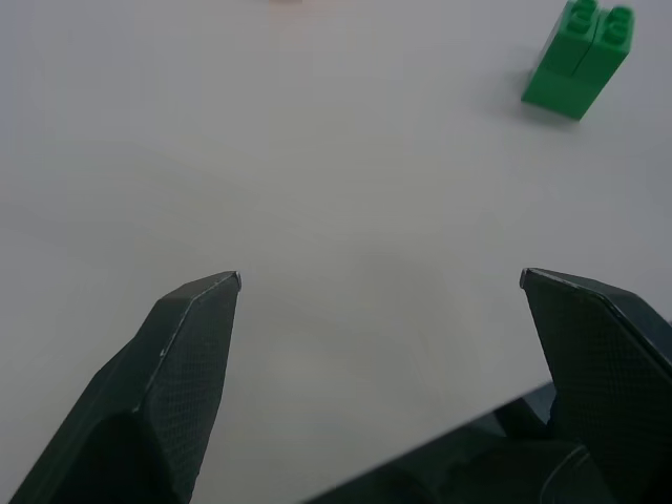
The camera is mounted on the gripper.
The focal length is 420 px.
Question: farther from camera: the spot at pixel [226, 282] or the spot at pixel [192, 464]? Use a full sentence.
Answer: Checking the spot at pixel [226, 282] against the spot at pixel [192, 464], the farther from the camera turns out to be the spot at pixel [226, 282].

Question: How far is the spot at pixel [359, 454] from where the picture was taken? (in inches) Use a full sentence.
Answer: The z-distance from the camera to the spot at pixel [359, 454] is 4.1 inches.

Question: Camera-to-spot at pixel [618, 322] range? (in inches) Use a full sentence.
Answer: Looking through the camera, the spot at pixel [618, 322] is about 2.6 inches away.

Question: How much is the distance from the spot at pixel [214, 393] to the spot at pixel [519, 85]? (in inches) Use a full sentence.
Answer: The distance separating the spot at pixel [214, 393] and the spot at pixel [519, 85] is roughly 7.5 inches.

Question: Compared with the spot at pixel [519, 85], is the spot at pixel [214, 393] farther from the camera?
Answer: no

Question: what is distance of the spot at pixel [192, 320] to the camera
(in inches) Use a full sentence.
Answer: The z-distance from the camera to the spot at pixel [192, 320] is 2.8 inches.

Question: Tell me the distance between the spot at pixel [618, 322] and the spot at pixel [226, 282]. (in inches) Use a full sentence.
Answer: The distance separating the spot at pixel [618, 322] and the spot at pixel [226, 282] is roughly 2.9 inches.

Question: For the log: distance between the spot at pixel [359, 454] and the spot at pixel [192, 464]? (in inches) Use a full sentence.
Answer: Measured in 3D, the distance from the spot at pixel [359, 454] to the spot at pixel [192, 464] is 1.9 inches.

